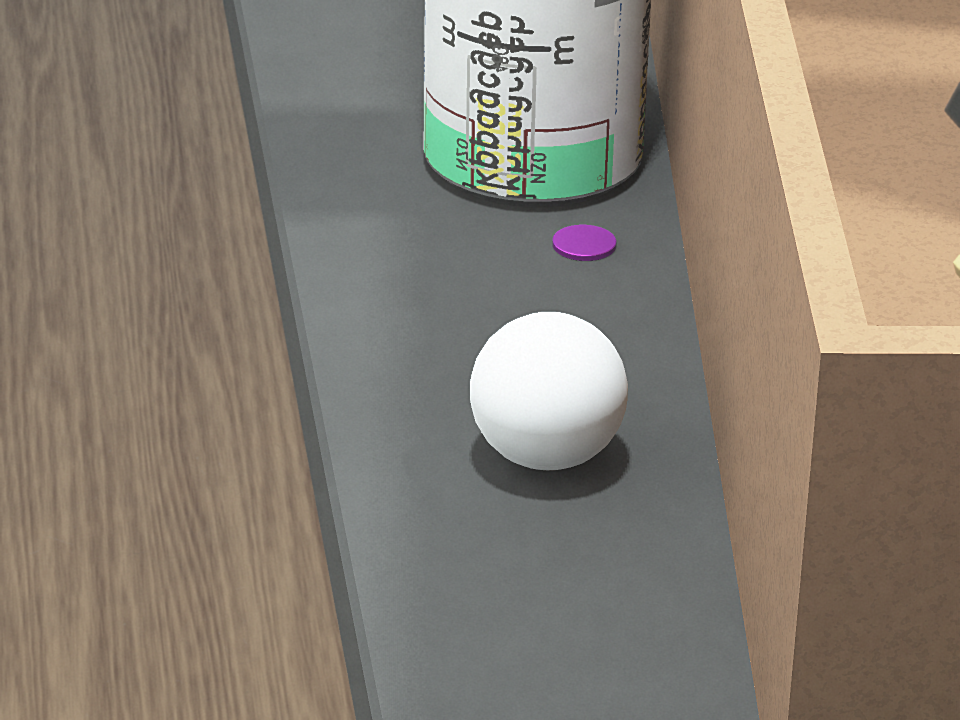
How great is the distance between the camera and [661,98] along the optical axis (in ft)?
3.061

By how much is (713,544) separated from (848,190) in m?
0.187

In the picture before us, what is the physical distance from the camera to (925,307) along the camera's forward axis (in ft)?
2.704

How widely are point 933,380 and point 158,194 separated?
2.257 m

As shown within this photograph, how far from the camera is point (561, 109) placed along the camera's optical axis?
0.856 metres

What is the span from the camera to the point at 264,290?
264.8 centimetres

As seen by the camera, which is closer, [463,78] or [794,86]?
[794,86]

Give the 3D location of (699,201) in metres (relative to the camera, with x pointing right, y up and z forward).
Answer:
(0.060, 0.043, 0.812)

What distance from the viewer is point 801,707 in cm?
62.1

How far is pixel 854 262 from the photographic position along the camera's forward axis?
84.5 cm

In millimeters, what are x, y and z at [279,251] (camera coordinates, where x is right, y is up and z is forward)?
(-58, 31, 865)

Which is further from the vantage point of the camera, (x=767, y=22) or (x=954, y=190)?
(x=954, y=190)

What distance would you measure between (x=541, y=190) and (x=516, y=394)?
0.483ft

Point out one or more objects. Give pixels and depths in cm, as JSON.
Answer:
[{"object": "coin", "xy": [584, 242], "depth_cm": 85.4}]

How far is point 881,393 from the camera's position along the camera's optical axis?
581mm

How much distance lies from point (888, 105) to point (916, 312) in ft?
0.419

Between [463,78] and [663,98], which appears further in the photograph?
[663,98]

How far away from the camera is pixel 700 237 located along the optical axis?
80.9cm
